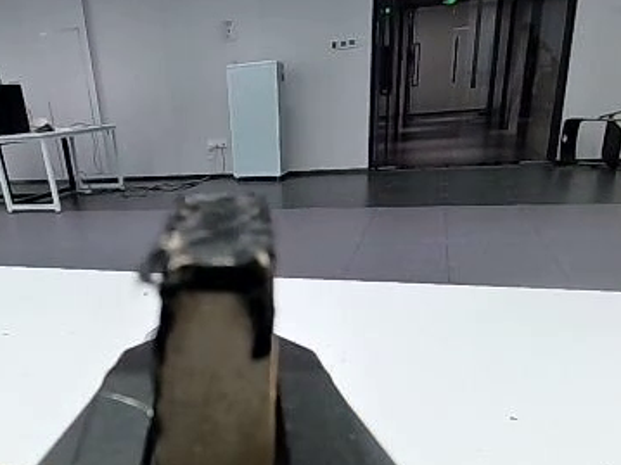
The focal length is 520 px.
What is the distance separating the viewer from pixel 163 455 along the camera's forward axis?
0.184 feet

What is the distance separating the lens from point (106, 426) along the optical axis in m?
0.059

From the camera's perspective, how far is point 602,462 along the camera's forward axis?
20.7 cm

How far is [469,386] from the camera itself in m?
0.254

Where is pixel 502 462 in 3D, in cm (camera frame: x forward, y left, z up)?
(20.5, -7.3, -8.8)

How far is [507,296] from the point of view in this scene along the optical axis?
35.5 cm

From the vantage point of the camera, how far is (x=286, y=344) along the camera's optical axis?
0.260 ft

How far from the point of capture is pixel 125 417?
0.061m

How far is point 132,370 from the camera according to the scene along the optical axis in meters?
0.068

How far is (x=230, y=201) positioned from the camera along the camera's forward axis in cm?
7.3
